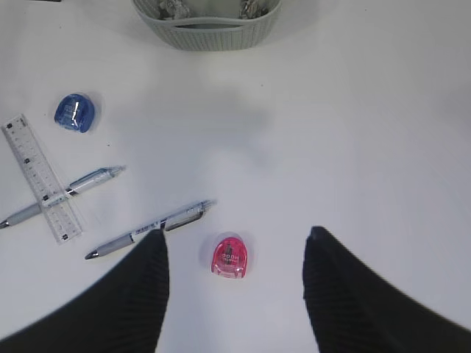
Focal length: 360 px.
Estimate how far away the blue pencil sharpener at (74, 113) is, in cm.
39.8
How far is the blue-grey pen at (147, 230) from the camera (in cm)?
38.4
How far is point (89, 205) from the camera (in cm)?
40.6
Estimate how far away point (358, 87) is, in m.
0.416
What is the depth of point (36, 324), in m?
0.070
